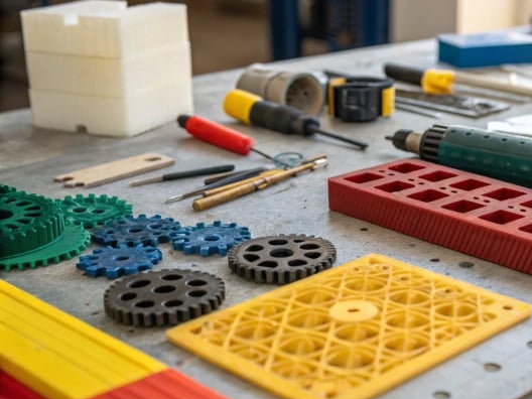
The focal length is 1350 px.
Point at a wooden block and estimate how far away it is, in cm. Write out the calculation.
Pixel: (115, 170)
Opposite edges: (53, 179), (172, 158)
Size in pixels = √((172 - 53)² + (179 - 158)²) = 121 px
Real size ≈ 9.9 cm
Depth = focal length × real size / size in pixels = 1350 × 9.9 / 121 = 110.5 cm
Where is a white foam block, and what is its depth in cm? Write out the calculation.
Pixel: (103, 27)
Opposite edges: (22, 31), (185, 23)
Size in pixels = √((185 - 22)² + (31 - 23)²) = 163 px
Real size ≈ 14.6 cm
Depth = focal length × real size / size in pixels = 1350 × 14.6 / 163 = 120.9 cm
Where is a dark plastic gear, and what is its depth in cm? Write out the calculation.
Pixel: (162, 297)
Opposite edges: (104, 303), (223, 290)
Size in pixels = √((223 - 104)² + (303 - 290)²) = 120 px
Real size ≈ 7.6 cm
Depth = focal length × real size / size in pixels = 1350 × 7.6 / 120 = 85.5 cm
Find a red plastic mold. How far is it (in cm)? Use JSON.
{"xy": [503, 223], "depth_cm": 94.9}
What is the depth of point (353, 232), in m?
0.98
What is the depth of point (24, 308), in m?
0.86
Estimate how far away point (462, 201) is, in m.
0.97
